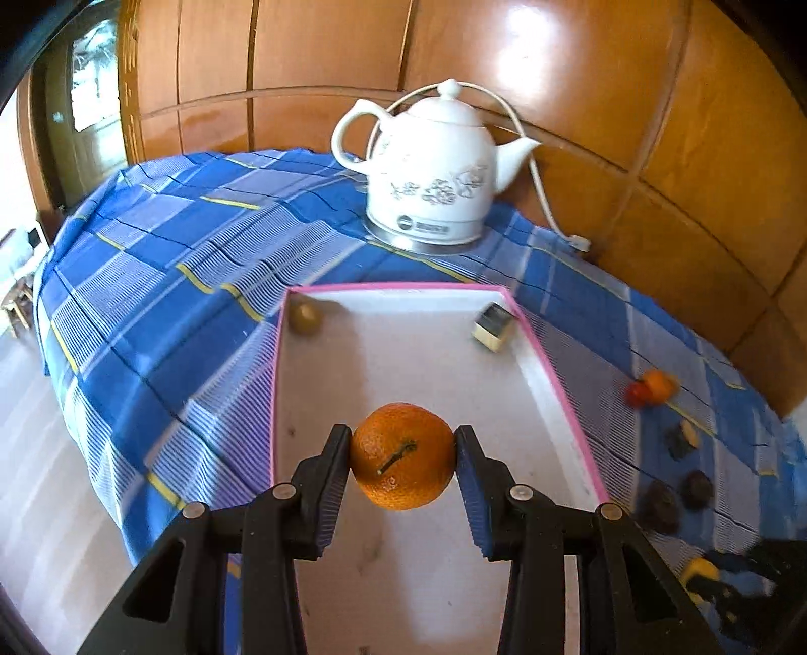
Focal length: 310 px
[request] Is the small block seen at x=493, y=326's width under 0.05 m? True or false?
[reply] True
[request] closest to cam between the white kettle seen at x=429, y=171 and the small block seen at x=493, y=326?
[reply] The small block is in front.
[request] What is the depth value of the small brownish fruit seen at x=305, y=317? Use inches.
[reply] Somewhere near 8.7 in.
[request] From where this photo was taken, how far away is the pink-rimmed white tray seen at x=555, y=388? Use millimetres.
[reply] Looks like 203 mm.
